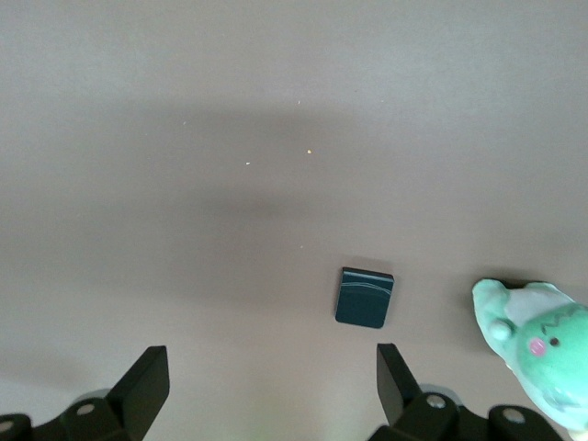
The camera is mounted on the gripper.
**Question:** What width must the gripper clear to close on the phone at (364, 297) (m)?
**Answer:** about 0.073 m

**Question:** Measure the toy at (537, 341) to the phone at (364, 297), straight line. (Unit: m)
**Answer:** about 0.211 m

